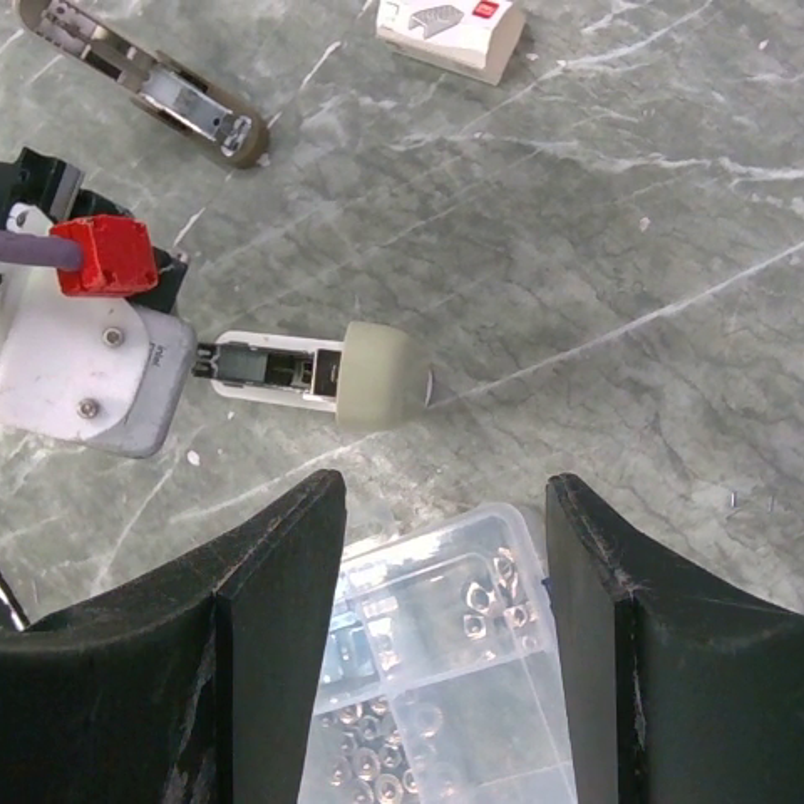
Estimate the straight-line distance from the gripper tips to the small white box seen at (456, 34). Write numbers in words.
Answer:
twenty-one centimetres
